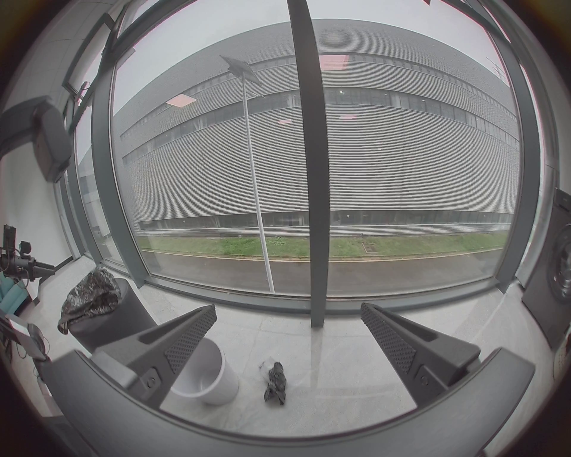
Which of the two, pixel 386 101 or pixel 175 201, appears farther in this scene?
pixel 175 201

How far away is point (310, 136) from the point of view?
399mm

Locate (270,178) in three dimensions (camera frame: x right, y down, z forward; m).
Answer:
(-0.063, -0.212, 0.632)

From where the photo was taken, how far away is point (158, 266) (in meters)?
1.03

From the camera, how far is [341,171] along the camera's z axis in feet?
1.84

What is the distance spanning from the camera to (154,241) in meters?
0.93

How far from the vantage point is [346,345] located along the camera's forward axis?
0.58 meters

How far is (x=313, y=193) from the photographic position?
18.44 inches

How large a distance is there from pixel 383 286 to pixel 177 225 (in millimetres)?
1245

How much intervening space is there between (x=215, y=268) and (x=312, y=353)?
709mm

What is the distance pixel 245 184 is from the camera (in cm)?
65.8

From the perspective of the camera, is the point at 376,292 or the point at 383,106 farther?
the point at 376,292

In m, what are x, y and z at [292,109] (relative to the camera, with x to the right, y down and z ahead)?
(0.029, -0.463, 0.510)

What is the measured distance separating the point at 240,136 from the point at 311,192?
0.40 meters

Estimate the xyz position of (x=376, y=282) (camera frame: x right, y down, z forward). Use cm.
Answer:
(49.2, 28.5, 73.3)

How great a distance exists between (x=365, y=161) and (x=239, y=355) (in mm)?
996

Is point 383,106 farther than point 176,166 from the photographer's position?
No

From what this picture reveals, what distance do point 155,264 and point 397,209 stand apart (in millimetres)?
1673

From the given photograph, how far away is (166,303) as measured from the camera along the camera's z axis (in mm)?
864

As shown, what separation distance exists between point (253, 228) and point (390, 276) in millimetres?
758

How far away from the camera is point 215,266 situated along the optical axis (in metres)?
0.89
